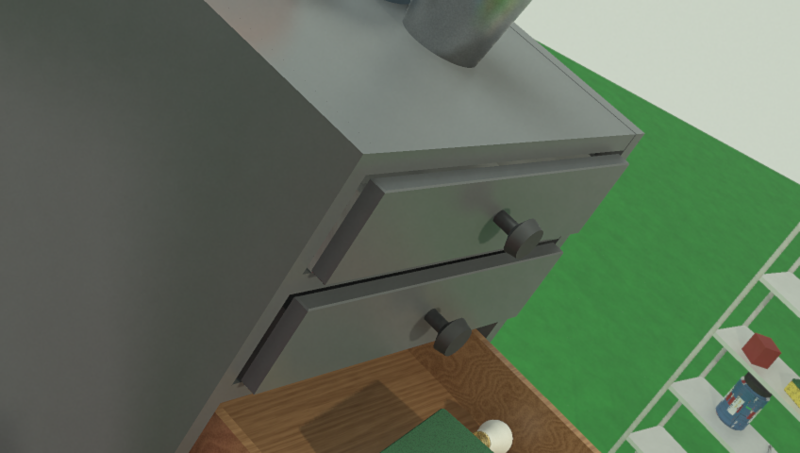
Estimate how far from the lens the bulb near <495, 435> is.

About 98.3 centimetres

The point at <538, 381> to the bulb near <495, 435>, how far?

About 232.1 centimetres

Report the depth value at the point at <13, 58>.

About 81.1 centimetres

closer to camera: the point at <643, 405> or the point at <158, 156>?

The point at <158, 156>

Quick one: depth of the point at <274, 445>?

About 87.1 centimetres

